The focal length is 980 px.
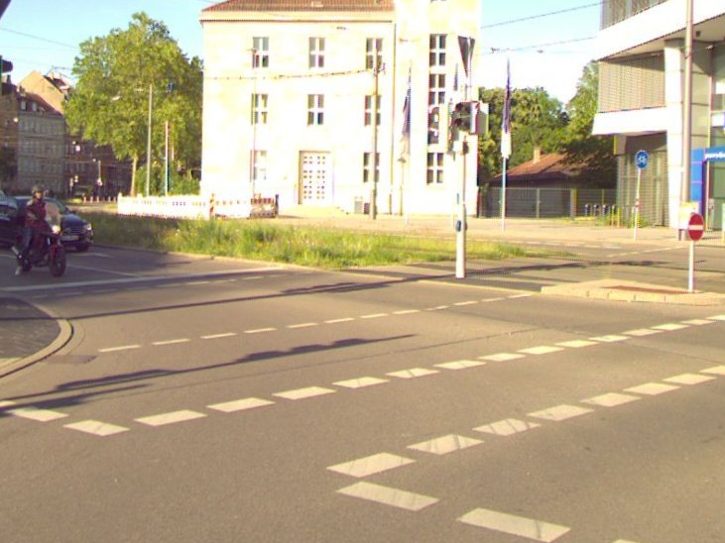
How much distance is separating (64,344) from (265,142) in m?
52.8

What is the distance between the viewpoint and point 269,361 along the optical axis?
933 cm

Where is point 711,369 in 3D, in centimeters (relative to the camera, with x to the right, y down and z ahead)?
(298, 80, 943)

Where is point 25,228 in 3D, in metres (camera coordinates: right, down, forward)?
(-6.74, -0.79, 18.96)

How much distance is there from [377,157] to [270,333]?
42616 millimetres

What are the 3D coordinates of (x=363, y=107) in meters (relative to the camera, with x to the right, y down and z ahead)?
(-0.03, -9.94, 62.74)

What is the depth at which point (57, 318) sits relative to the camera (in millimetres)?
12397

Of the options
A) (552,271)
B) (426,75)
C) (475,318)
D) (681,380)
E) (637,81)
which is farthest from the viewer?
(426,75)

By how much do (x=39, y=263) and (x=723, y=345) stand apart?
1256 cm

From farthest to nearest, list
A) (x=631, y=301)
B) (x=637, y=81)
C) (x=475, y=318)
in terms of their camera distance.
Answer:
(x=637, y=81)
(x=631, y=301)
(x=475, y=318)

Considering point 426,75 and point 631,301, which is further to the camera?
point 426,75

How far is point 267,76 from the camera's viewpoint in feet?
204

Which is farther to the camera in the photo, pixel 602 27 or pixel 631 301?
pixel 602 27

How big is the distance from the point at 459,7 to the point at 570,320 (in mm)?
51052

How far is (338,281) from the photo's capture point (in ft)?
57.6

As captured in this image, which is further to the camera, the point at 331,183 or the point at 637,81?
the point at 331,183

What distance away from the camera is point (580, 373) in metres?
9.06

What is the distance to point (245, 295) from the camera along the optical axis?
15.4m

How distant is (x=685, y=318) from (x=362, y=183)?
165 ft

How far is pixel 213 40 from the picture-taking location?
61642mm

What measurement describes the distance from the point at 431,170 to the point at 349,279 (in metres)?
45.0

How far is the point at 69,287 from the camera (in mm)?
16368

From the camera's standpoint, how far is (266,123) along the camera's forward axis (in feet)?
205
